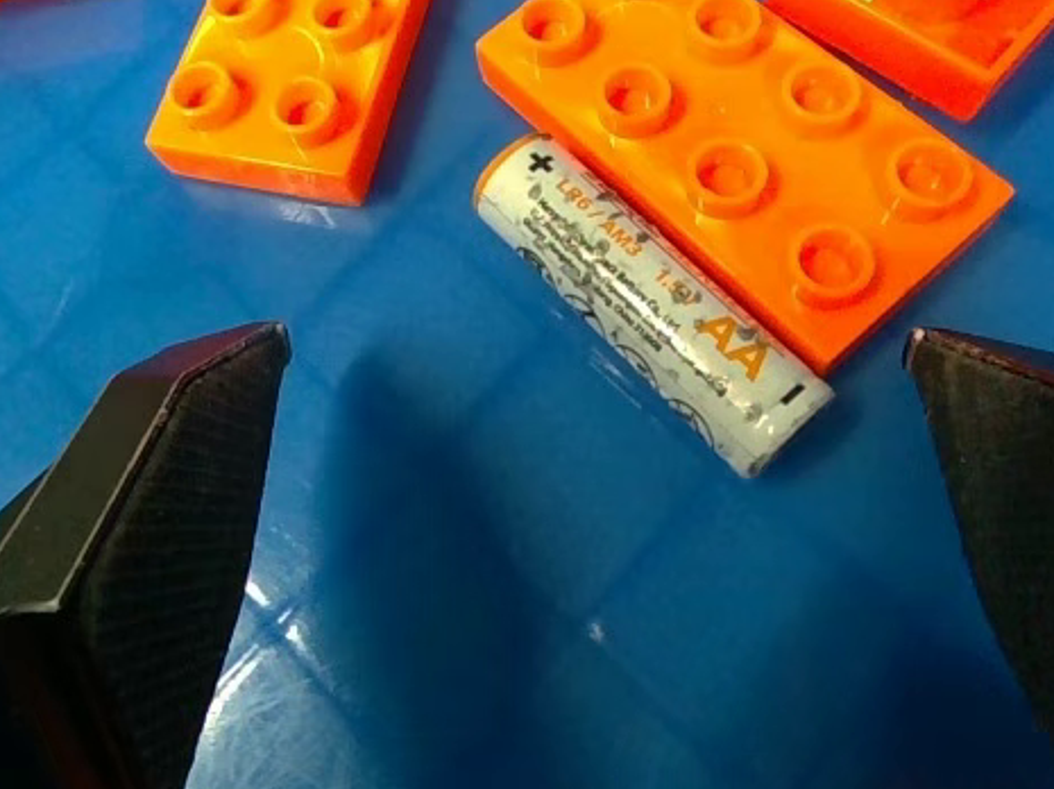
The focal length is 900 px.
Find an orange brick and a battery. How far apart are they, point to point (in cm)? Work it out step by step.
Orange brick: at (742, 166), depth ≈ 10.9 cm
Battery: at (651, 304), depth ≈ 10.2 cm
Difference across the image ≈ 2.1 cm
Depth difference = 10.9 - 10.2 = 0.7 cm
Distance = √(difference across the image² + depth difference²) = √(2.1² + 0.7²) = 2.2 cm
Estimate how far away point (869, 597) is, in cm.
9.6
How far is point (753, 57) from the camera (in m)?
0.116
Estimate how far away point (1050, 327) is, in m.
0.105
